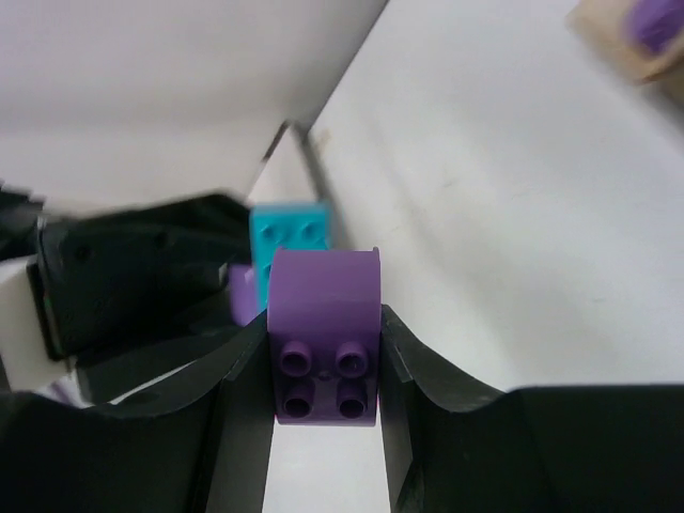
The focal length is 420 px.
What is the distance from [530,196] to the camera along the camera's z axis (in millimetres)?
363

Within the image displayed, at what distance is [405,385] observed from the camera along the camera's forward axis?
0.08 metres

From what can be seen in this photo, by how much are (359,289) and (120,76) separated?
2.075 ft

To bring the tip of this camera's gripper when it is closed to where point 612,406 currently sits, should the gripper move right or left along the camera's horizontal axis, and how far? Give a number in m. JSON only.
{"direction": "right", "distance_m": 0.026}

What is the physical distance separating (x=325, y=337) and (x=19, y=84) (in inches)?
26.02

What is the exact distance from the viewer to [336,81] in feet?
2.31

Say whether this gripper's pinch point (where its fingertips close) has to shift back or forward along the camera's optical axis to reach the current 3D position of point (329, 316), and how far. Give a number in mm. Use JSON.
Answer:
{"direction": "back", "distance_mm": 32}

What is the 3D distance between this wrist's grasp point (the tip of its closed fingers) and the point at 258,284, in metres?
0.05

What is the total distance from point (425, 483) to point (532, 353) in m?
0.32

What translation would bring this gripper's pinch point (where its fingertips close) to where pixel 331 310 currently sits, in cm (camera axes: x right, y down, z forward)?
(0.2, -0.5, -3.2)

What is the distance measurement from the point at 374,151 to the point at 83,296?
0.42 meters

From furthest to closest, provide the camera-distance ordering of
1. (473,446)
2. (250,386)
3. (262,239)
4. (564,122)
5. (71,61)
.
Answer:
(71,61), (564,122), (262,239), (250,386), (473,446)

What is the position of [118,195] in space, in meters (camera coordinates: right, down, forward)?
(-0.402, -0.115, 0.747)

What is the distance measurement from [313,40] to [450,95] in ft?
1.02

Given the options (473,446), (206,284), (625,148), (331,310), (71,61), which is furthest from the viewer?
(71,61)

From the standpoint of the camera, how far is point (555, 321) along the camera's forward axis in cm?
33.6

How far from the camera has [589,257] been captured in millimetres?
319

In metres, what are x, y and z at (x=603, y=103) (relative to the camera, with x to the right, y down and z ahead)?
(0.198, -0.120, 0.320)

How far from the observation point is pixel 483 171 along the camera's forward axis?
40.4 cm

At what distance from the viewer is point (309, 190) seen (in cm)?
65.1

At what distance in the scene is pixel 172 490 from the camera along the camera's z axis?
60 mm

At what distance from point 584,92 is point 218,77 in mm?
518

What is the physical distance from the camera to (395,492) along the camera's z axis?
0.09 meters

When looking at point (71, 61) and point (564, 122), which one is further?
point (71, 61)

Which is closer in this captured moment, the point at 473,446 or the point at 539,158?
the point at 473,446

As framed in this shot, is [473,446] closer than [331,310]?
Yes

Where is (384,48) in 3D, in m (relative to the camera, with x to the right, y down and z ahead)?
(0.052, -0.273, 0.543)
